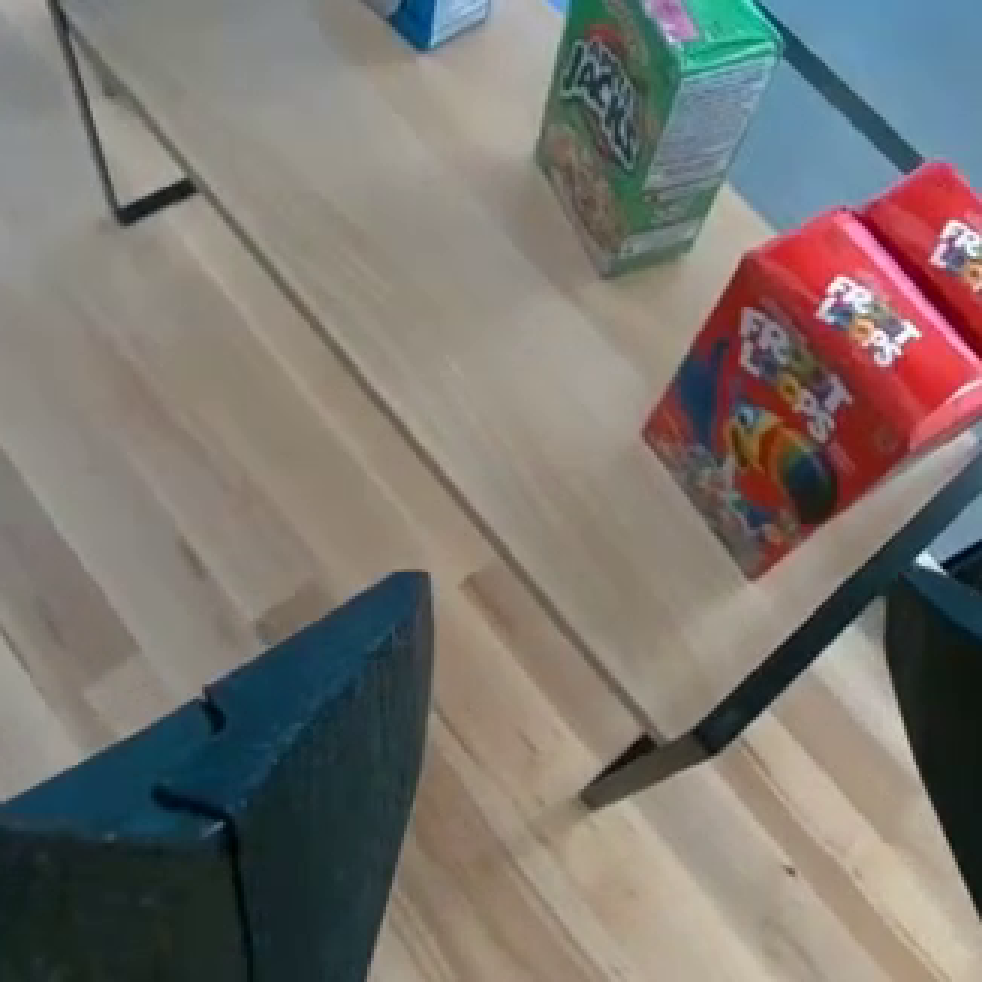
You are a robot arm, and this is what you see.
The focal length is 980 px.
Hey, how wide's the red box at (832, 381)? 7.3 centimeters
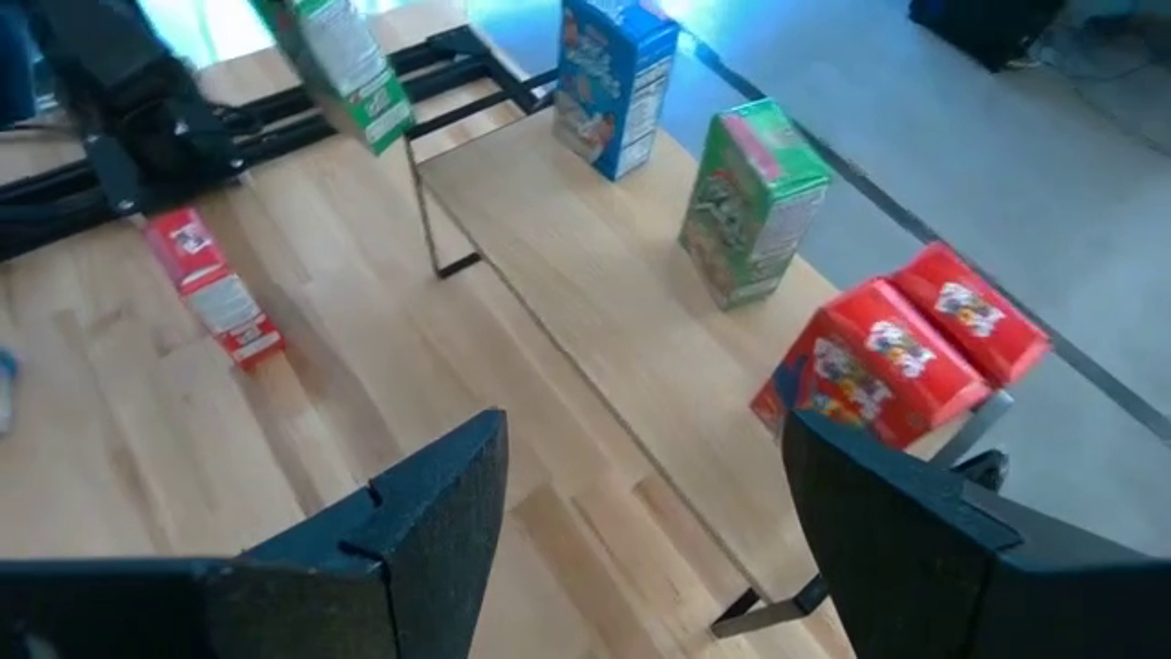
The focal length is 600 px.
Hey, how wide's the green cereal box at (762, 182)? 8.0 centimeters
